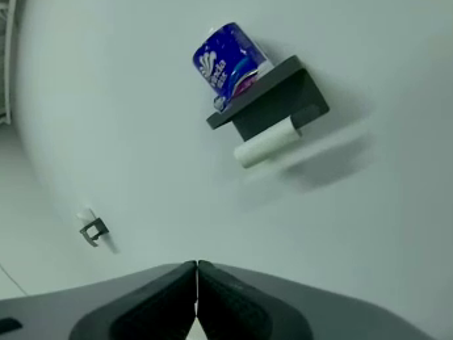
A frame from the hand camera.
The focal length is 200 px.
- Could you tell me the width of the wrapped roll, in cm? Digits only.
= 9.1
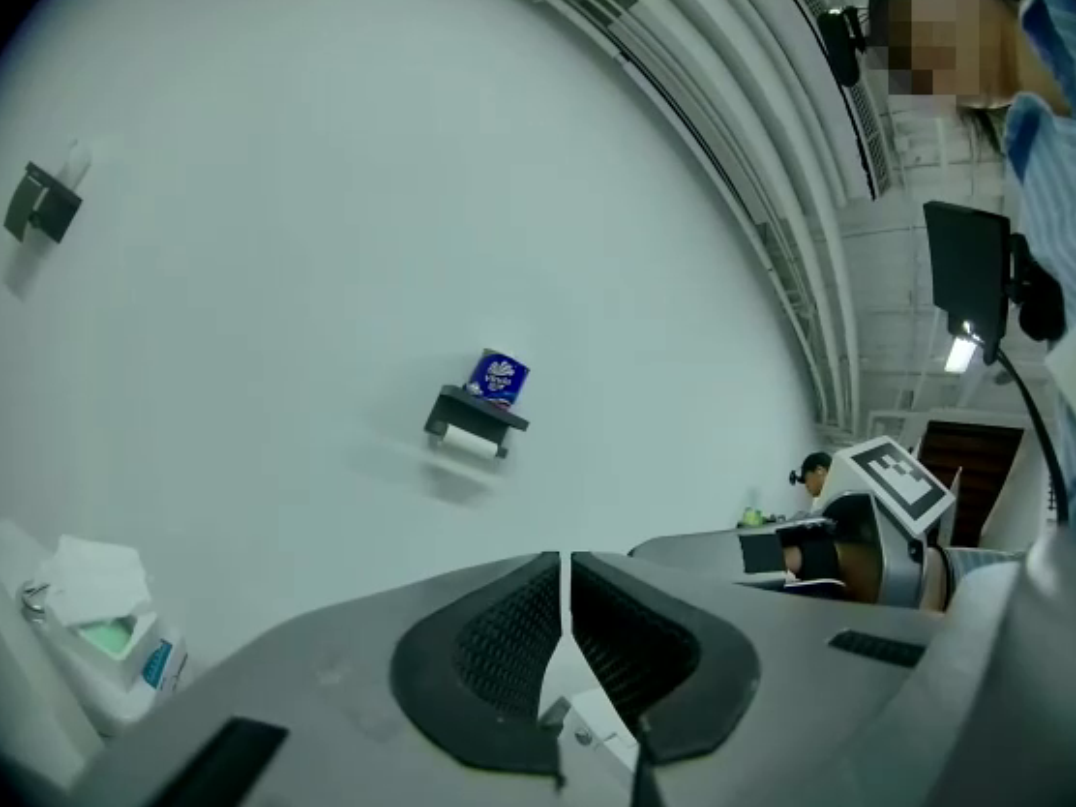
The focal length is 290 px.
- Could you tell me the width of the blue-wrapped roll, in cm? Digits only.
= 9.6
